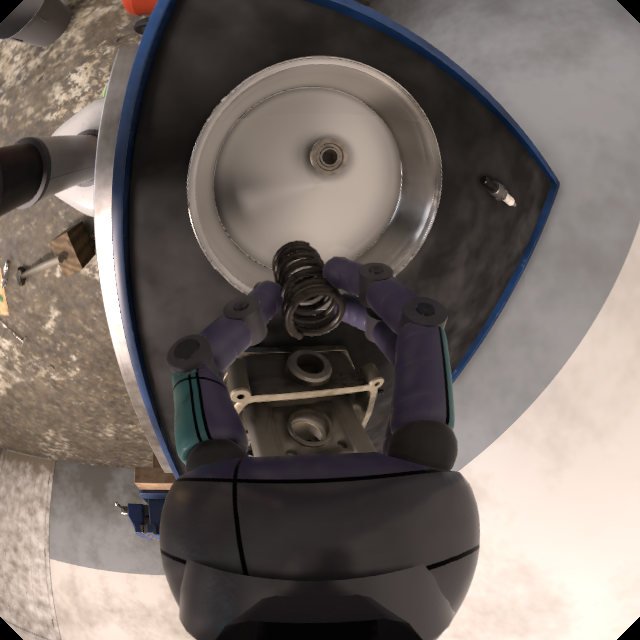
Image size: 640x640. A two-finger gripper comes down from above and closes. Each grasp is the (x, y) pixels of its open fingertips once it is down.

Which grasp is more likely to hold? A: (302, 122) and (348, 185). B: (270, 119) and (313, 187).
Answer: A

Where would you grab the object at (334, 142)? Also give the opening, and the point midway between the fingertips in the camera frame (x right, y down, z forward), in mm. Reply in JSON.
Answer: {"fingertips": [[319, 191], [329, 122]], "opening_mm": 44, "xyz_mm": [3, -97, 136]}

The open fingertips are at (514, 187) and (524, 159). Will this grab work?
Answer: No

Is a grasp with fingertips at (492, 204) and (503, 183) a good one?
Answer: Yes

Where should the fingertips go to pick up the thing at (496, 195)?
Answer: [[490, 207], [502, 176]]

